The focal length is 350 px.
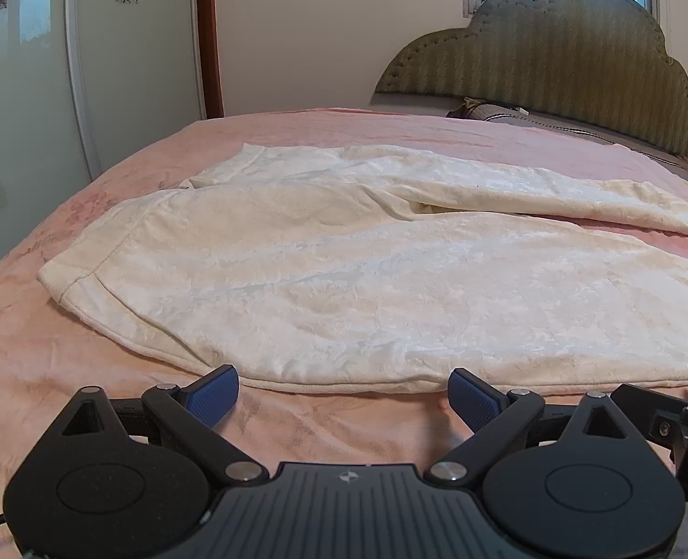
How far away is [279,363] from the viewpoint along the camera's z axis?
17.7cm

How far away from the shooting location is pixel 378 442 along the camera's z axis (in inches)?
5.67

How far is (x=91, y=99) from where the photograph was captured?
72.5cm

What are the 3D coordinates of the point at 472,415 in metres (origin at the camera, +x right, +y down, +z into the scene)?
(0.048, 0.050, 0.117)

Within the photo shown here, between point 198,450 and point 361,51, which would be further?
point 361,51

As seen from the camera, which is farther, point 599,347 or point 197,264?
point 197,264

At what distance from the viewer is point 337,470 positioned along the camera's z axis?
0.06m

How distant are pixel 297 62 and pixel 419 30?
0.57 meters

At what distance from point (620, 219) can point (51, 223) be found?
70.5cm

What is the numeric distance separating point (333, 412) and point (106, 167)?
3.614 feet

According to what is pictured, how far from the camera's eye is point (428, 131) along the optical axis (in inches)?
23.82

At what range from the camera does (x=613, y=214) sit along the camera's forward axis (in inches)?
12.88

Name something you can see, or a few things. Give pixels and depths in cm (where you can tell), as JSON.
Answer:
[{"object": "pink bedspread", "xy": [47, 357]}, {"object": "green padded headboard", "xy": [562, 57], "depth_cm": 113.4}, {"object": "wardrobe door", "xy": [24, 90]}]

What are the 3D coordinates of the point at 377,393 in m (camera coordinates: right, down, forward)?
(0.017, 0.056, 0.166)

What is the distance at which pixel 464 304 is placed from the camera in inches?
8.71

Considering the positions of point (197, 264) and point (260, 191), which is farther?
point (260, 191)

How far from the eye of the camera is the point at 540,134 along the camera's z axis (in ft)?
2.23

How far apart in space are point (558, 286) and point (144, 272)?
0.32 m
